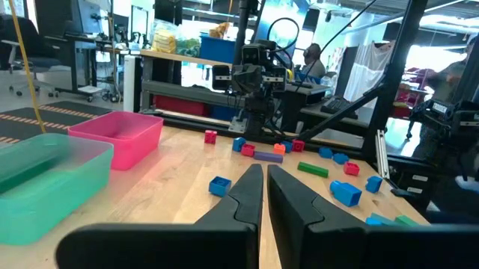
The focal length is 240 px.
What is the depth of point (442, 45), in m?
4.086
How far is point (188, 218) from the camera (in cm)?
36.9
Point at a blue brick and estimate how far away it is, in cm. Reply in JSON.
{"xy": [375, 180], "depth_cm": 55.1}
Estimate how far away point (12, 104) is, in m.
3.119
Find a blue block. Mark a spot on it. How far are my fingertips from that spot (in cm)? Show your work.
Where the fingertips would meet: at (264, 179), depth ≈ 11.0 cm
Blue block: at (220, 184), depth ≈ 44.4 cm
Ahead = object depth - fingertip depth = 44.4 - 11.0 = 33.4 cm
Right of the fingertips ≈ -4.9 cm
Down from the fingertips ≈ 6.7 cm
Straight-line distance = √(ahead² + right² + down²) = √(33.4² + (-4.9)² + 6.7²) = 34.4 cm
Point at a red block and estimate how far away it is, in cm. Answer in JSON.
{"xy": [352, 168], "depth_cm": 62.6}
